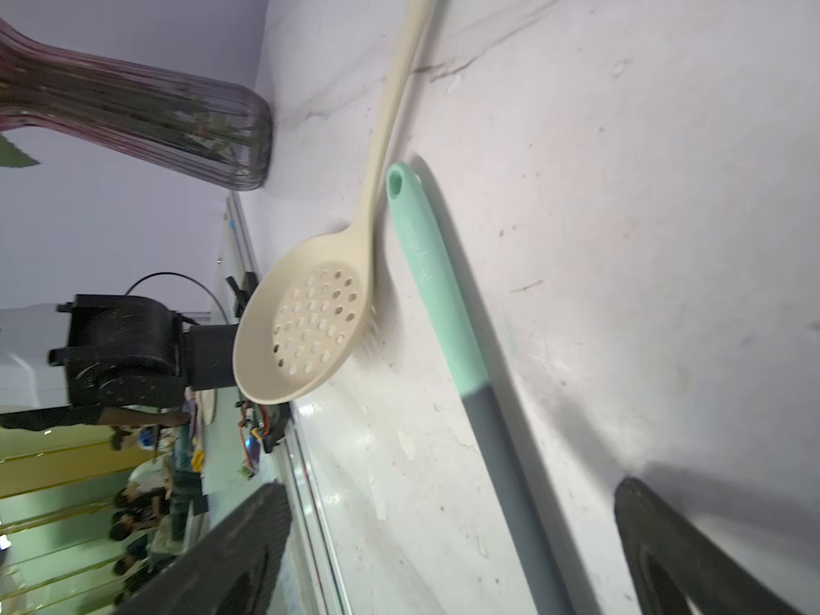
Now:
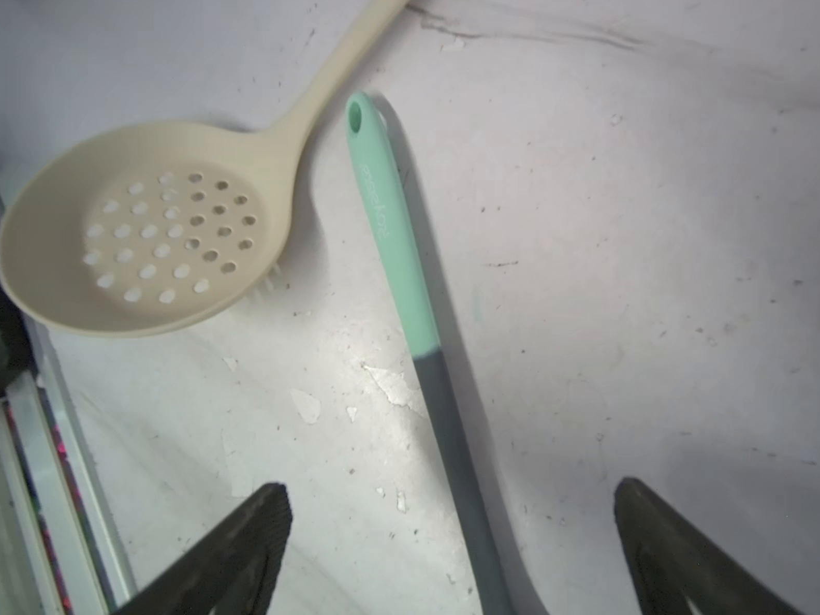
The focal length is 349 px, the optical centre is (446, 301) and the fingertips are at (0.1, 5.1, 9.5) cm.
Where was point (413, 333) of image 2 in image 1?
[458, 375]
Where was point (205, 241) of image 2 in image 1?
[328, 321]
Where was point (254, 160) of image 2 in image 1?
[351, 248]
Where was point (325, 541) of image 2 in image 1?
[434, 572]
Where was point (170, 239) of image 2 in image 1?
[311, 325]
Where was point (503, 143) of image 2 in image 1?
[509, 155]
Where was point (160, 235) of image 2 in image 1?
[306, 323]
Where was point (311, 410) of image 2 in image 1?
[410, 449]
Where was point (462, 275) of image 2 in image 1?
[495, 307]
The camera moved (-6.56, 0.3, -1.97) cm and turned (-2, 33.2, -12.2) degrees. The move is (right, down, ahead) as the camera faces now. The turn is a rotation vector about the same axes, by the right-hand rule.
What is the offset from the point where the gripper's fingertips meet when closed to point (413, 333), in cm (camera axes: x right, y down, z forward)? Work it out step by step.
Match in image 1: (458, 375)
Lens distortion: small
Without the rotation = (458, 375) rotated by (2, -33.2, 12.2) degrees = (218, 351)
Parallax in x = 218 - 413 = -195 px
Pixels from centre = 218 - 446 = -228 px
Depth = (focal length × move right - pixels from centre × move ahead) / parallax = (349 × (-6.56) - (-228) × (-1.97)) / (-195) = (-2289.44 - 449.16) / (-195) = -2738.6 / (-195) = 14.0 cm
Right of the camera = (x - centre x) × depth / focal length = (413 - 446) × 14.0 / 349 = -1.3 cm
Down from the camera = (y - centre y) × depth / focal length = (333 - 301) × 14.0 / 349 = 1.3 cm
From the fingertips = (right, down, depth) - fingertips = (-1.3, 1.3, 14.0) - (0.1, 5.1, 9.5) = (-1.4, -3.8, 4.5) cm
Between the fingers? no
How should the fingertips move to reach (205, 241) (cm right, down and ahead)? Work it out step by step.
Match in image 1: (328, 321)
Lens distortion: small
Without the rotation = (328, 321) rotated by (2, -33.2, 12.2) degrees = (2, 247)
Parallax in x = 2 - 205 = -203 px
Pixels from centre = 2 - 446 = -444 px
Depth = (focal length × move right - pixels from centre × move ahead) / parallax = (349 × (-6.56) - (-444) × (-1.97)) / (-203) = (-2289.44 - 874.68) / (-203) = -3164.12 / (-203) = 15.6 cm
Right of the camera ≈ -10.8 cm
Down from the camera ≈ -2.5 cm
From the fingertips = (right, down, depth) - fingertips = (-10.8, -2.5, 15.6) - (0.1, 5.1, 9.5) = (-10.9, -7.6, 6.1) cm
Between the fingers? no
